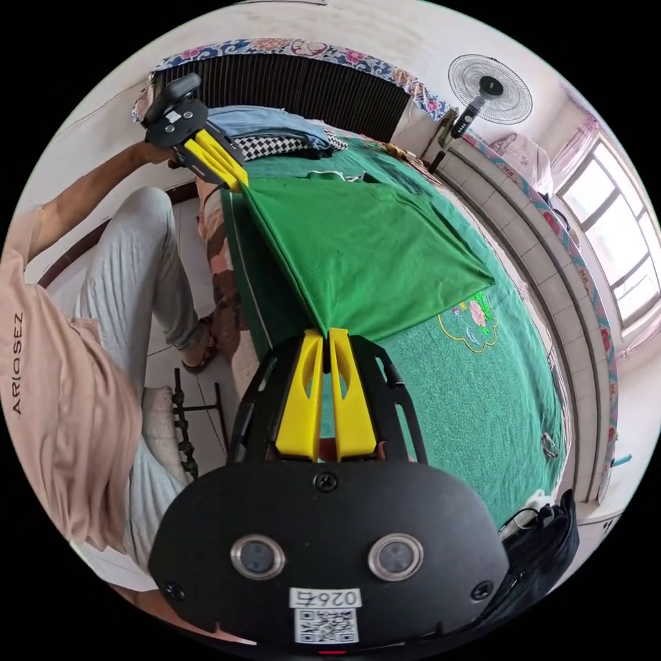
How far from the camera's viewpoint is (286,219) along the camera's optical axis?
0.307m

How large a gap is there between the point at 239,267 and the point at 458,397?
0.440 metres

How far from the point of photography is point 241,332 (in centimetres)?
26.9

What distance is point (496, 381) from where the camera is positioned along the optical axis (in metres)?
0.334

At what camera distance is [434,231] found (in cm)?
43.7

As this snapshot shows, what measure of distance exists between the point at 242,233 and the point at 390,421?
0.364 meters

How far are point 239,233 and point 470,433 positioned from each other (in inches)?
22.02

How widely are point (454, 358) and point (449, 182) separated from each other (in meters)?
1.650

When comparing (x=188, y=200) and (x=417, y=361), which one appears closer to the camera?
(x=417, y=361)

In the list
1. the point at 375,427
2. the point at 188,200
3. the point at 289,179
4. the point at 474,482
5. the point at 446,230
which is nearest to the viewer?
the point at 375,427

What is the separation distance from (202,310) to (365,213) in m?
0.722

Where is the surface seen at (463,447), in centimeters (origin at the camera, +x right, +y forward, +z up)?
(23.5, 26.3, -19.9)

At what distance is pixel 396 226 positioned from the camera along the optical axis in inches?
15.47

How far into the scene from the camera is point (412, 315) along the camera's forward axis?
1.085ft

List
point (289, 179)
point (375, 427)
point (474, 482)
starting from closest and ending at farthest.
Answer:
point (375, 427) → point (474, 482) → point (289, 179)

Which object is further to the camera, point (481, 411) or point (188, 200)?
point (188, 200)

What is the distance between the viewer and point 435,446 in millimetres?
255

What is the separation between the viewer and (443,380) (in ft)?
1.003

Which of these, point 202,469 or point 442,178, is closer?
point 202,469

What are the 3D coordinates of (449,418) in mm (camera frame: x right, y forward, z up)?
(202, 279, -143)

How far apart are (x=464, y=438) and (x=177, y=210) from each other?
167.4 cm

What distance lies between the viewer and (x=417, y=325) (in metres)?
0.335

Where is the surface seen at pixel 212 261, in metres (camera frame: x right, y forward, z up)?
(-0.227, 0.313, 0.140)
